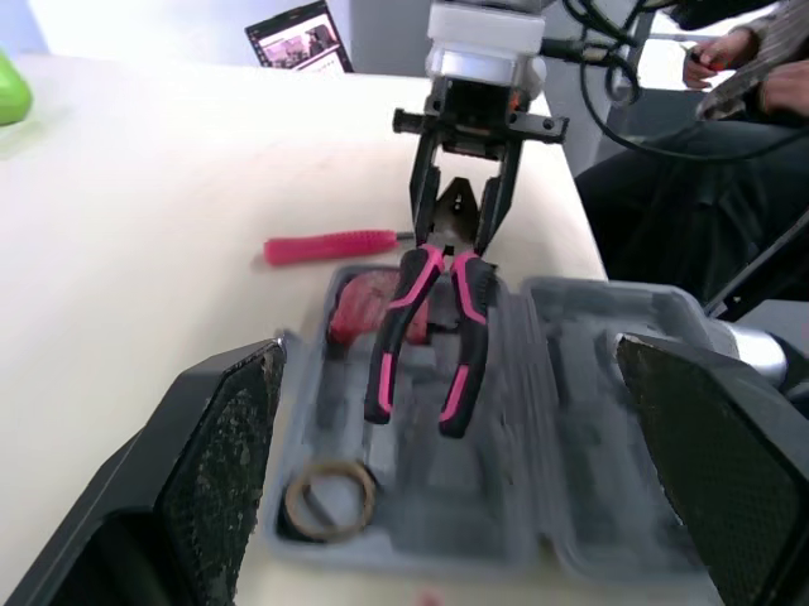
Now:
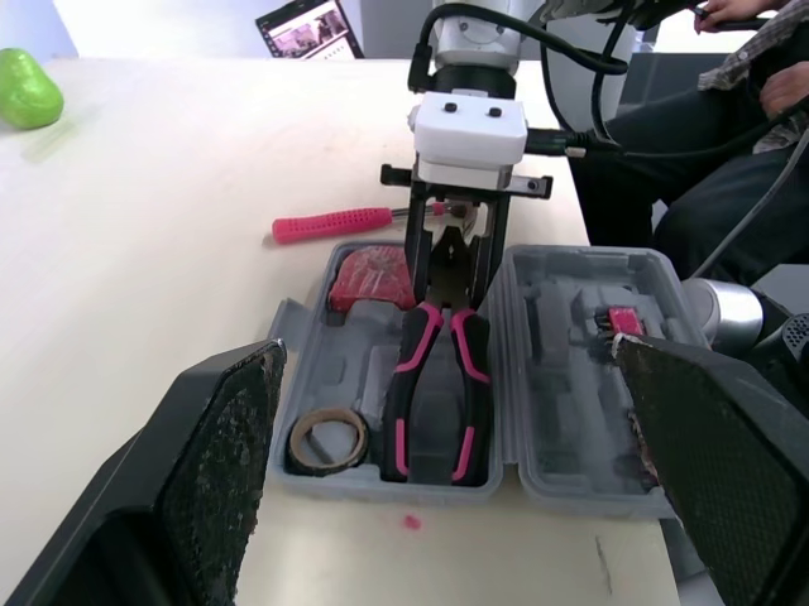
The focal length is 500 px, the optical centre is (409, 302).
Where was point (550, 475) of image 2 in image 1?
[588, 546]
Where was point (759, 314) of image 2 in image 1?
[780, 359]
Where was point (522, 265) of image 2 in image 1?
[541, 299]
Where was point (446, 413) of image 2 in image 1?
[466, 468]
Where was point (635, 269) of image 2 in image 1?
[659, 308]
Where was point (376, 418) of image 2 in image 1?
[385, 473]
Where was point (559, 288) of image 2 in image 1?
[581, 326]
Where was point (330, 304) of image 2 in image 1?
[331, 336]
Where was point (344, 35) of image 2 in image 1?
[335, 50]
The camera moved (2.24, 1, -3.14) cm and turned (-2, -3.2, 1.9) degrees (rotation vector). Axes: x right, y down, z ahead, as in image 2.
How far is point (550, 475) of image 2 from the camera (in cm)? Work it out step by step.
Match in image 1: (588, 546)
Lens distortion: small
Corrected for the turn = (588, 546) rotated by (2, 3.2, -1.9) degrees = (625, 523)
Parallax in x = 625 - 550 = 75 px
Pixels from centre = 625 - 409 = 216 px
Depth = (focal length * move right - pixels from centre * move ahead) / parallax = (500 * 2.24 - 216 * (-3.14)) / 75 = (1120 - (-678.24)) / 75 = 1798.24 / 75 = 24.0 cm
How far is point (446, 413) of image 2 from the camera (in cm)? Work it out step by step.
Match in image 1: (466, 468)
Lens distortion: small
Corrected for the turn = (466, 468) rotated by (2, 3.2, -1.9) degrees = (499, 448)
Parallax in x = 499 - 446 = 53 px
Pixels from centre = 499 - 409 = 90 px
Depth = (focal length * move right - pixels from centre * move ahead) / parallax = (500 * 2.24 - 90 * (-3.14)) / 53 = (1120 - (-282.6)) / 53 = 1402.6 / 53 = 26.5 cm
